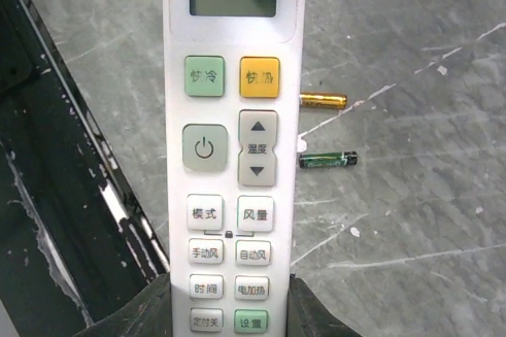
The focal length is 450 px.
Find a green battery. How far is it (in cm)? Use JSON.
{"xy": [327, 160], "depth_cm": 33.5}
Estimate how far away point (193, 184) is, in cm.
12.2
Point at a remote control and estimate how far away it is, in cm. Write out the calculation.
Location: (228, 181)
Endpoints: (167, 179), (295, 179)
Size in the image = 295 - 167 = 128 px
Physical size ≈ 3.5 cm
Distance = focal length × physical size / size in the image = 450 × 3.5 / 128 = 12.3 cm
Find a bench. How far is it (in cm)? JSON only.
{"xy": [504, 191], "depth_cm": 33.5}
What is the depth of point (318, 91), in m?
0.34
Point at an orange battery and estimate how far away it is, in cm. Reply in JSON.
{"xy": [322, 100], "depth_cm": 33.7}
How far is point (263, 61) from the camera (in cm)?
11.1
